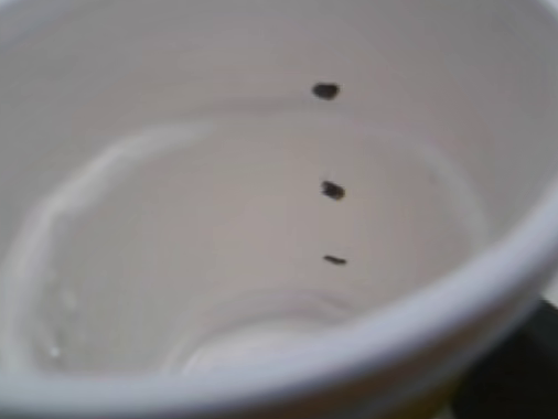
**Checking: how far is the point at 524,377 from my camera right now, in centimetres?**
8.8 centimetres, roughly.

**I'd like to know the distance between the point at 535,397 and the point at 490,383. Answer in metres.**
~0.015 metres

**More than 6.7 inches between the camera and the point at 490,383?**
no

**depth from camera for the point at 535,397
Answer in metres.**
Around 0.085 metres.

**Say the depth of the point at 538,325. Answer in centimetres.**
Estimated at 8.6 centimetres.

